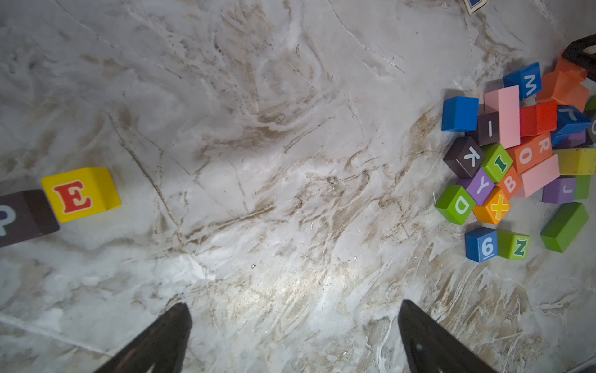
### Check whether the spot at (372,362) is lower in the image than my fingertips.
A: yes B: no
A

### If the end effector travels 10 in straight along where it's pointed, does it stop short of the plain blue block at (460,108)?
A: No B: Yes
A

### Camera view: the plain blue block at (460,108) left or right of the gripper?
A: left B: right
B

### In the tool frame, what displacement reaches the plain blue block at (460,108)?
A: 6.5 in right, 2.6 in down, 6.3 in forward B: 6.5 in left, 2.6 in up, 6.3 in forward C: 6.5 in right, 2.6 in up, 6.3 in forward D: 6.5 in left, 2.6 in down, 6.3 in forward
C

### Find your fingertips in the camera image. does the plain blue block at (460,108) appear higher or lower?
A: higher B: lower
A

